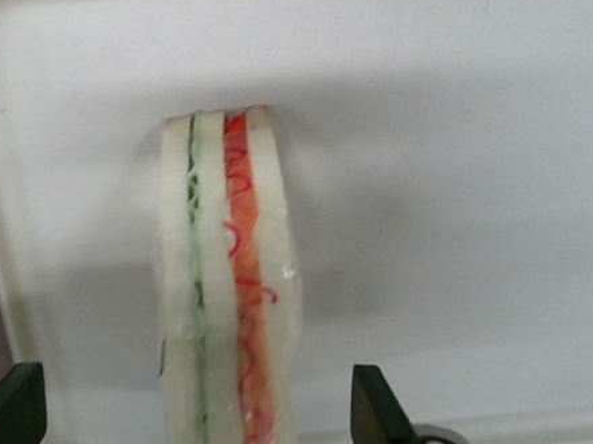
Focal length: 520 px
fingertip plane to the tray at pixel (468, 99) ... 9 cm
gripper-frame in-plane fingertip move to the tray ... 12 cm right, 9 cm up
